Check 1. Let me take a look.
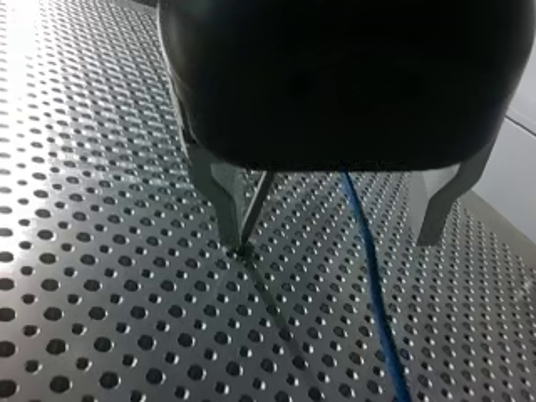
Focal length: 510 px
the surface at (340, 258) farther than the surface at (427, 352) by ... 2.2 inches
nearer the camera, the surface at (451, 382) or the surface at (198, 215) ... The surface at (451, 382)
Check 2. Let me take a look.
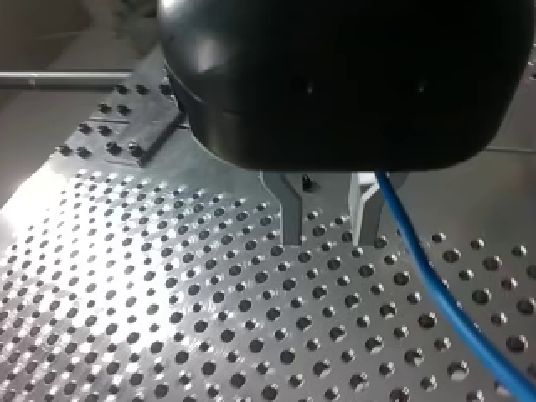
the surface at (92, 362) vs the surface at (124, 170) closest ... The surface at (92, 362)
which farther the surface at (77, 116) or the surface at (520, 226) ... The surface at (77, 116)
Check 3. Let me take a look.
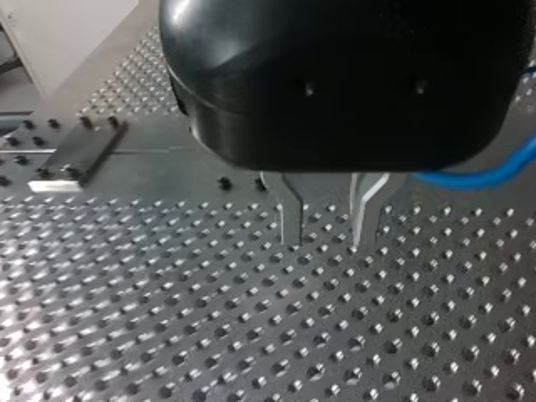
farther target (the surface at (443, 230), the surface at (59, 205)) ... The surface at (59, 205)
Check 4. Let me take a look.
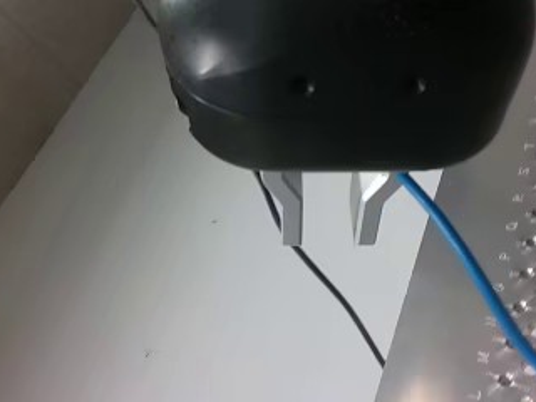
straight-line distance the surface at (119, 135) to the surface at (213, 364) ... 46.3 inches
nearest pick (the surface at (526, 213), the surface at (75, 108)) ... The surface at (526, 213)
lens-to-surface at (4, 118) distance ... 86.7 inches
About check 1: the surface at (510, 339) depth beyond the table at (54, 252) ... 3.8 inches
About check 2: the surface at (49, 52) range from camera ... 106.3 inches
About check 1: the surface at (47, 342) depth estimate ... 9.0 inches
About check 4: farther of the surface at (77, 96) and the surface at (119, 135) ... The surface at (77, 96)
